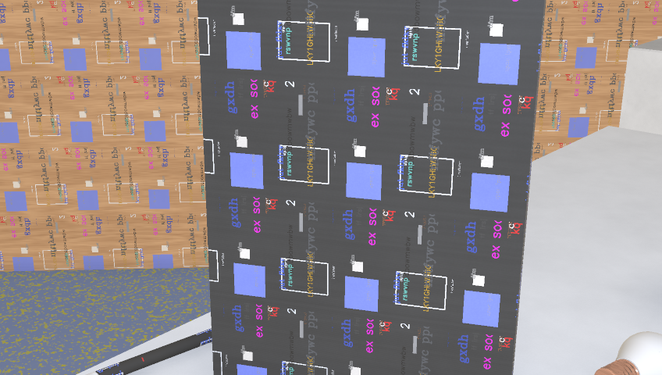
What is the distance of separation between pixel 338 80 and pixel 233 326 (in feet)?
0.47

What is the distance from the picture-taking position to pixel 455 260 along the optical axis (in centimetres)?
38.8

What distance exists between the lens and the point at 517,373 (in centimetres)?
46.5

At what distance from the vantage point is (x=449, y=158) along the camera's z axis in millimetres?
374

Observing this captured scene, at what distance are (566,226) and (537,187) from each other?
100 millimetres

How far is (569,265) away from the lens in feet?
1.99

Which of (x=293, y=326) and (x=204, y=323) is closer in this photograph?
(x=293, y=326)

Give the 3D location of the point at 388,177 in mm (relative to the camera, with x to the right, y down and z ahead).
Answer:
(27, -5, 384)

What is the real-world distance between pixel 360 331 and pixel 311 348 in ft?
0.09

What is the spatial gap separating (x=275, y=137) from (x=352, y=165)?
0.04 metres

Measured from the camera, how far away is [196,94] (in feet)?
8.65

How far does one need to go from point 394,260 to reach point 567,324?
17.8cm

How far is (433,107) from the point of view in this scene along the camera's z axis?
36.9 centimetres

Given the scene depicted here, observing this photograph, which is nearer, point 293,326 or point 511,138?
point 511,138

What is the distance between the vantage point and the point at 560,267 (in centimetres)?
60.3

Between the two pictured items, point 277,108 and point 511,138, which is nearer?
point 511,138

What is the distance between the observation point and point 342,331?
16.38 inches

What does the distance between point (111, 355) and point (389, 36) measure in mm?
2076

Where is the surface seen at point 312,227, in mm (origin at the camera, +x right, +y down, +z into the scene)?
(-9, 19, 402)

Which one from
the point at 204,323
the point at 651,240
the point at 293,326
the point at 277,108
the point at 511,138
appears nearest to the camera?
the point at 511,138

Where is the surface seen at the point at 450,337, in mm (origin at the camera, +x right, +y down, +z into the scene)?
(58, 73, 401)

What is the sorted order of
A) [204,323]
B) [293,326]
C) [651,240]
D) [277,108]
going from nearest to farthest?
[277,108]
[293,326]
[204,323]
[651,240]

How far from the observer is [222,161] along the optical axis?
40.4cm
